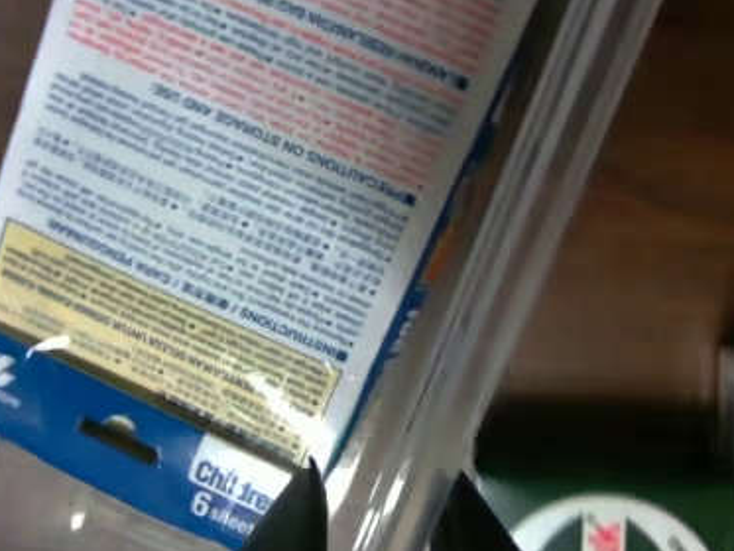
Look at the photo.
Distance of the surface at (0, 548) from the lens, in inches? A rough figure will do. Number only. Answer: 8
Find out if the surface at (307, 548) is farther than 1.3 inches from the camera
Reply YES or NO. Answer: YES.
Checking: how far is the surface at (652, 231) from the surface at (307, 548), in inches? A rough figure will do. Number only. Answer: 5
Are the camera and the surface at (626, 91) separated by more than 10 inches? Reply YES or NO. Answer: NO.
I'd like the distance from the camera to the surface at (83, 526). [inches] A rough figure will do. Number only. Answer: 8
